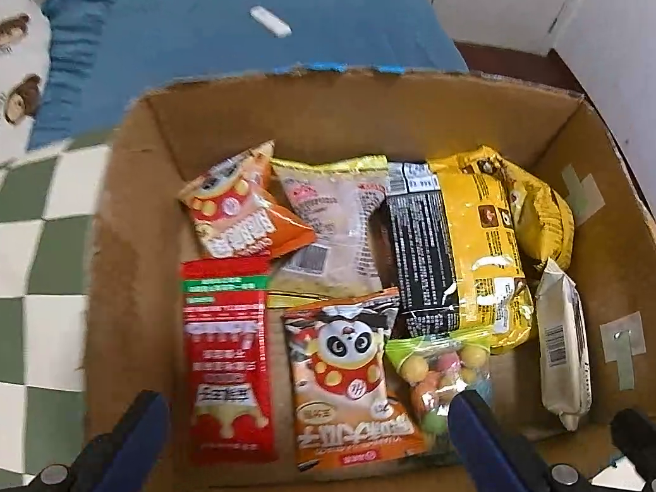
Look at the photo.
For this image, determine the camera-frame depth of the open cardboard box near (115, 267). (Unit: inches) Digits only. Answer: 7.4
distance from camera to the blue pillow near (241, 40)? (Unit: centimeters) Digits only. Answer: 85.6
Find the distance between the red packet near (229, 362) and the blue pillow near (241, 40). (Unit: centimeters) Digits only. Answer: 92.8
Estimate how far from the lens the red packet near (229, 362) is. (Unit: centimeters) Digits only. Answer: 23.2
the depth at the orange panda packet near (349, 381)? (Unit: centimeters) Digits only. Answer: 22.2
